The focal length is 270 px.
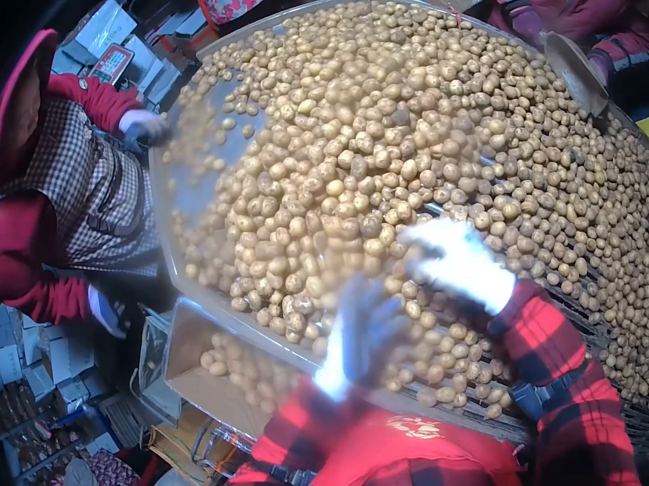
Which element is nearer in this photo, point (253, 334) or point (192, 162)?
point (253, 334)

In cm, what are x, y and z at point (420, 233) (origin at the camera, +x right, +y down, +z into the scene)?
(12.4, -1.4, 33.7)

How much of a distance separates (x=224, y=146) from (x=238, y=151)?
0.146ft

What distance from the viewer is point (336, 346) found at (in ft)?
1.129

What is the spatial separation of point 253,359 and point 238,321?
23.1 centimetres

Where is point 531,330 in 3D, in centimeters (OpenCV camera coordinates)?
(23.7, 9.7, 23.4)

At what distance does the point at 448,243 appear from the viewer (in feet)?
1.007

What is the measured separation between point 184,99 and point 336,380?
84.7 cm

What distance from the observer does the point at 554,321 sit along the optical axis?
0.755 feet

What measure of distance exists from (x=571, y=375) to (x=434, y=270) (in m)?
0.238

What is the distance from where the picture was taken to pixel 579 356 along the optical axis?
0.641 ft

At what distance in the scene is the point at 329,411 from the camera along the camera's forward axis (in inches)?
12.39

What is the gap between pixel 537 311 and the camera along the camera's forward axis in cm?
23.8

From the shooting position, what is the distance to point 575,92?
38.9 centimetres

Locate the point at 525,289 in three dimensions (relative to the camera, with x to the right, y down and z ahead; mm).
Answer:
(235, 50, 252)

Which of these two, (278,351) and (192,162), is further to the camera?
(192,162)

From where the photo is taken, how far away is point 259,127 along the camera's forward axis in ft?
2.017

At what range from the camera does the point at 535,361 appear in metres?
0.229

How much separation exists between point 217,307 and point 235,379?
28.1 cm

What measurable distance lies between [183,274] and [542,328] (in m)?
0.678
